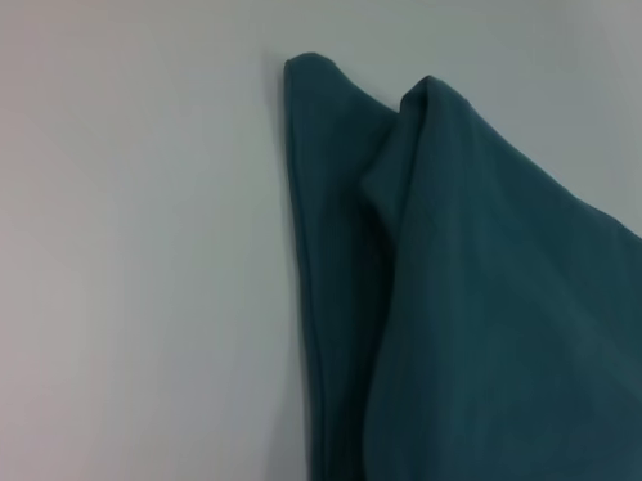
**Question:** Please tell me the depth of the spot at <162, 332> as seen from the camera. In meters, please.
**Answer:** 0.231

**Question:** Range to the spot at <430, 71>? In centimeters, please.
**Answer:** 44.8

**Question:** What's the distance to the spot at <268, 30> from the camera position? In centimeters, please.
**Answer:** 36.4

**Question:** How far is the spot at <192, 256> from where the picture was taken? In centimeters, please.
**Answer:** 25.4

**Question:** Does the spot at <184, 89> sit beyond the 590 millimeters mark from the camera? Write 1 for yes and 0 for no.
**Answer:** 0

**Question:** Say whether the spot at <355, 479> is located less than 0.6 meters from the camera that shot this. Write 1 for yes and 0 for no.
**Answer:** 1

